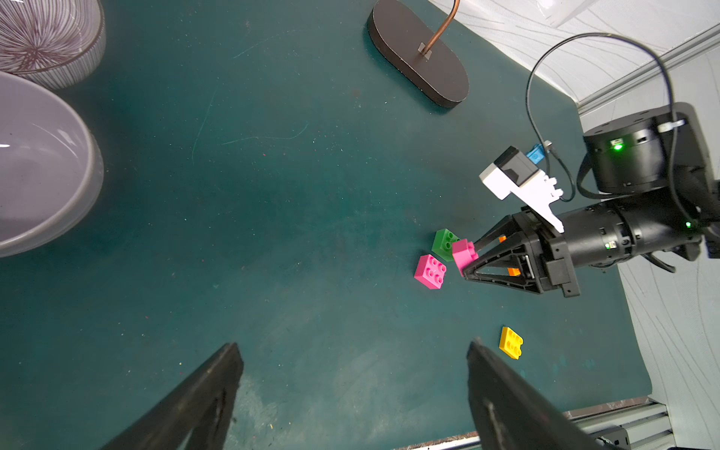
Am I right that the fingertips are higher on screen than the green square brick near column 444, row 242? No.
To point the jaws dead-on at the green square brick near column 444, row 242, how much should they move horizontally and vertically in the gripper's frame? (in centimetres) Right by 12.3 cm, then down by 10.0 cm.
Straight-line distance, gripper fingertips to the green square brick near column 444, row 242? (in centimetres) About 28.4 cm.
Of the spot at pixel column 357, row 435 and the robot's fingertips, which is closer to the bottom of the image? The spot at pixel column 357, row 435.
